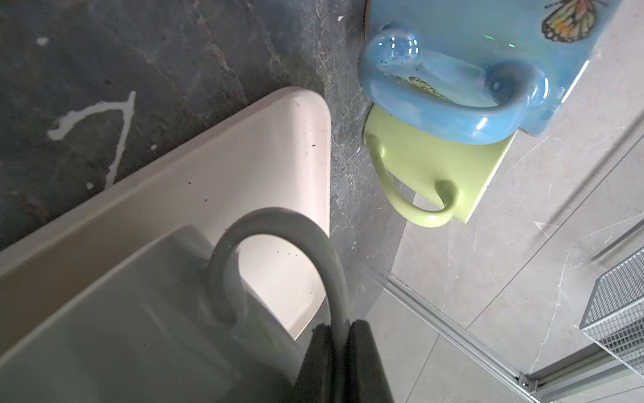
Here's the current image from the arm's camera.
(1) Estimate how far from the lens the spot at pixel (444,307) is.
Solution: About 81.2 centimeters
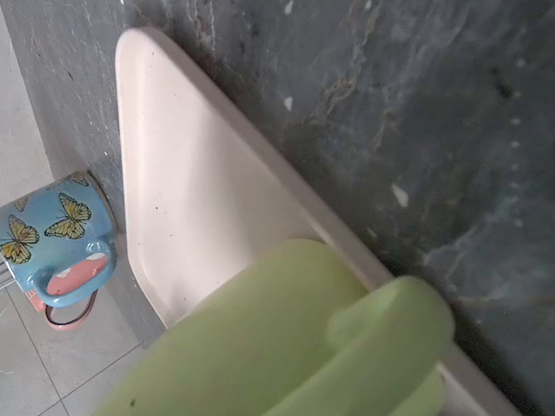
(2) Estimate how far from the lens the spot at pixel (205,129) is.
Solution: About 16.9 centimeters
